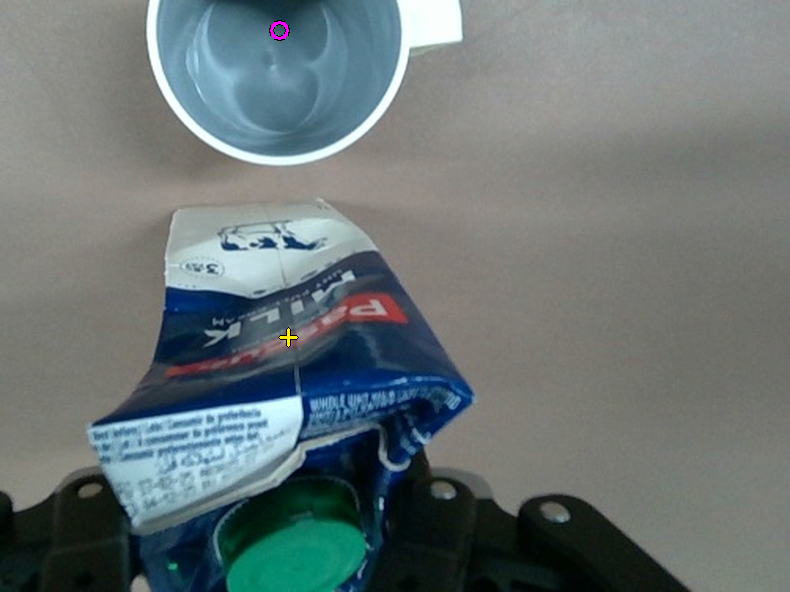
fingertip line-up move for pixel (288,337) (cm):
right by 0.3; up by 4.4
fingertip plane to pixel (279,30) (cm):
11.8
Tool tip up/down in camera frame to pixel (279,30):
up
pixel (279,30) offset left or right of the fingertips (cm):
left by 1.0
